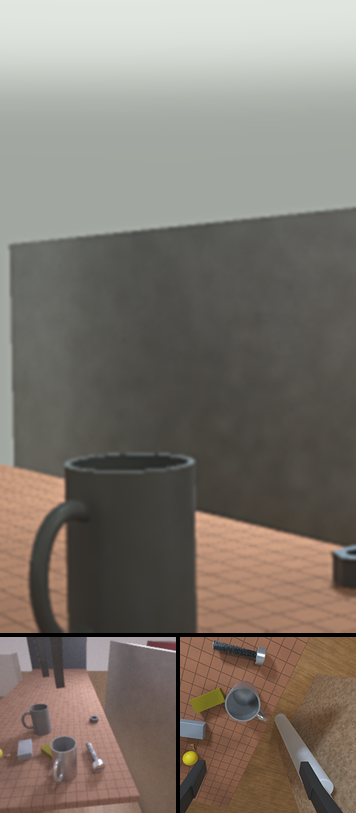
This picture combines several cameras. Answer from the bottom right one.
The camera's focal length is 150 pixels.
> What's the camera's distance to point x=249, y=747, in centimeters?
approx. 44.0 centimeters
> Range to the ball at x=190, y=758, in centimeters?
approx. 39.2 centimeters
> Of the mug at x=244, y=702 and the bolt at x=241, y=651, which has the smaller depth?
the bolt
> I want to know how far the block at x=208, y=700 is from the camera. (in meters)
approx. 0.354 meters
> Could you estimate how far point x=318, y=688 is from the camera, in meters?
approx. 0.954 meters
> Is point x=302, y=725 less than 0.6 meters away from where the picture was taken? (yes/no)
no
